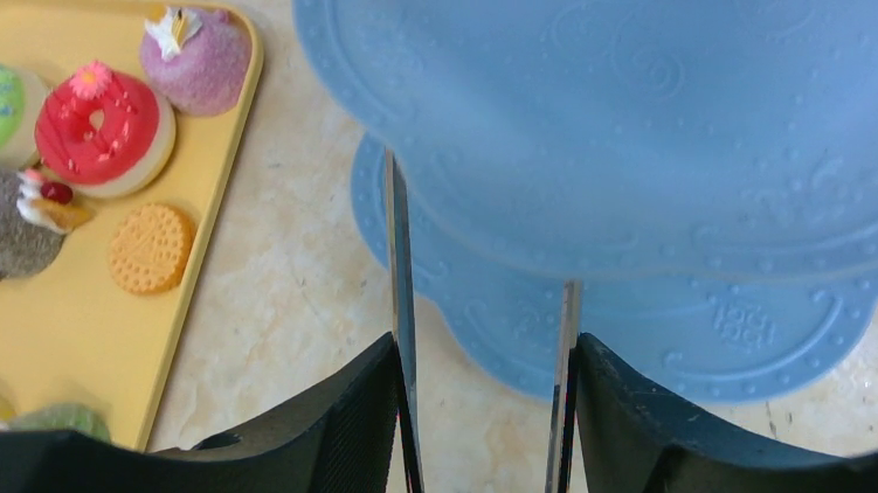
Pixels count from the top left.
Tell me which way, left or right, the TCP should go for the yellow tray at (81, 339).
Left
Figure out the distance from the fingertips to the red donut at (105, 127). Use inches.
Approximately 9 in
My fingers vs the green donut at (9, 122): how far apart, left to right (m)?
Left 0.26 m
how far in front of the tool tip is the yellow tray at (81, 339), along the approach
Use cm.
Approximately 7 cm
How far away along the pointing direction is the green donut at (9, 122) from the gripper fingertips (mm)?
Approximately 158 mm
